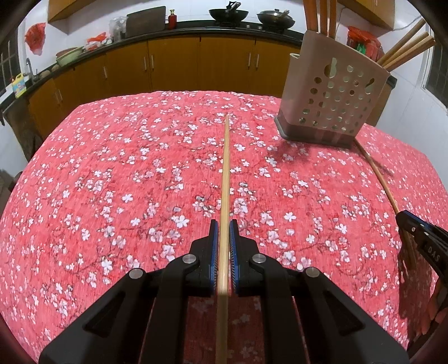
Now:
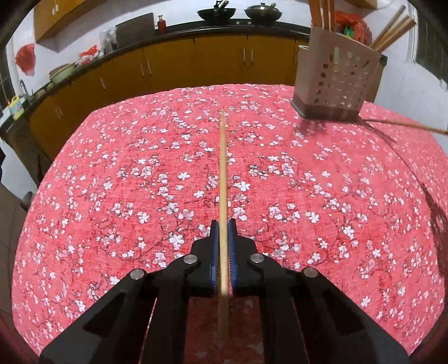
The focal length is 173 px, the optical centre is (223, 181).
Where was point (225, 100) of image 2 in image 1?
[201, 109]
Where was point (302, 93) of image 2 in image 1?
[286, 110]
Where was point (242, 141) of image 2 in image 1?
[199, 164]
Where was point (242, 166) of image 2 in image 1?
[188, 196]
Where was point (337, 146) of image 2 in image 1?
[317, 180]
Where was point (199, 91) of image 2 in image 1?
[178, 96]
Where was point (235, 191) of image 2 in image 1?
[171, 226]
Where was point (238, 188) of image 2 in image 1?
[175, 223]
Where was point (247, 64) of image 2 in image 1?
[251, 69]
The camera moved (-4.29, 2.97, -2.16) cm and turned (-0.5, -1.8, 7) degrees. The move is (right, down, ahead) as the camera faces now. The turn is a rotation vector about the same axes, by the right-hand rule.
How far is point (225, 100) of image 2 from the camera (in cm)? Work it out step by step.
In image 1: (201, 109)
Lens distortion: too large to triangulate
Depth by eye ~ 26.7 cm
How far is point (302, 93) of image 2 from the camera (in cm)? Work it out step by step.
In image 1: (286, 110)
Lens distortion: too large to triangulate
Depth by eye ~ 21.7 cm
